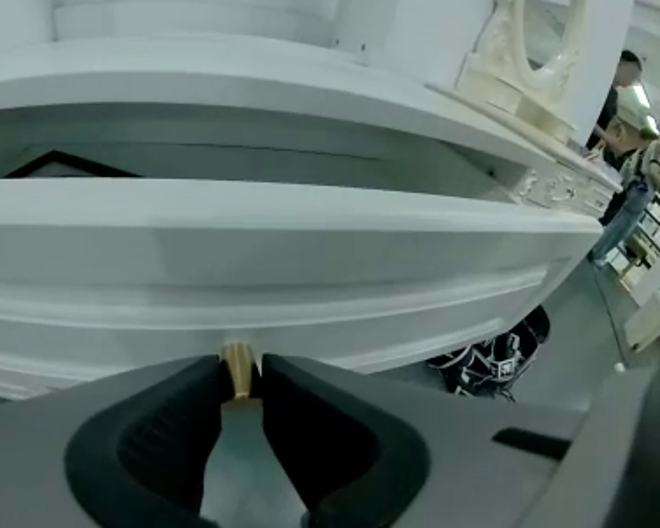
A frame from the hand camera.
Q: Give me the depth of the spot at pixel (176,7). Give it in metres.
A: About 0.360 m from the camera.
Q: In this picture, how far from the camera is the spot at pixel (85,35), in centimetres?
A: About 29.2 cm.
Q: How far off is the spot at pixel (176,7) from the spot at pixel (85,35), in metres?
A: It's about 0.231 m.
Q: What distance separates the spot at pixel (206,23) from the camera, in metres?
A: It's roughly 0.414 m from the lens.
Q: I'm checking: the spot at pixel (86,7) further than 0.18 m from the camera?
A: Yes
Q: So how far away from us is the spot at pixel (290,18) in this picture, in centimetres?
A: Roughly 48.8 cm.
